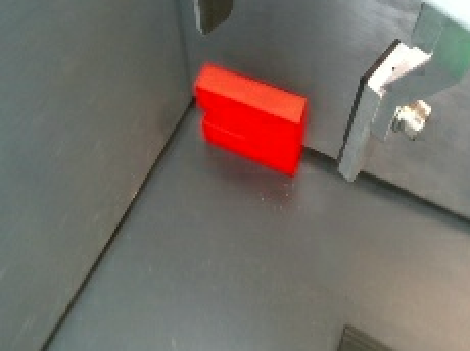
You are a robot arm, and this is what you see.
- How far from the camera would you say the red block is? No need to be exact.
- 291 millimetres
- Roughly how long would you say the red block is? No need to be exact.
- 104 millimetres
